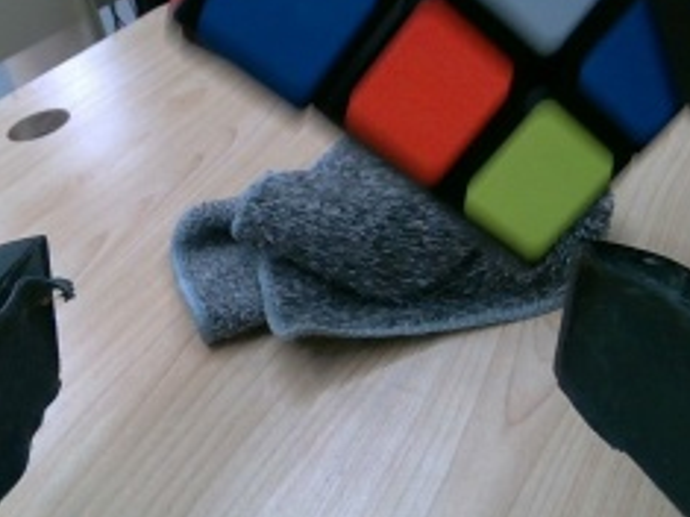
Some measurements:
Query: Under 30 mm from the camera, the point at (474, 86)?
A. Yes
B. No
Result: B.
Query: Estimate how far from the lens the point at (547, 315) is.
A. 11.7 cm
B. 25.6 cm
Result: B.
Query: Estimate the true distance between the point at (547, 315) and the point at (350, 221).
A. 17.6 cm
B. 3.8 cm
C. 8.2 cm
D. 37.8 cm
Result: C.
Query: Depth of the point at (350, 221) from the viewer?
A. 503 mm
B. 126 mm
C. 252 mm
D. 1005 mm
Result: C.
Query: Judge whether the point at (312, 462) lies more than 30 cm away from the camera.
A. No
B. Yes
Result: A.
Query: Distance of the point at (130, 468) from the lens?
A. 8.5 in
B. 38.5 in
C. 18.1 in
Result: A.
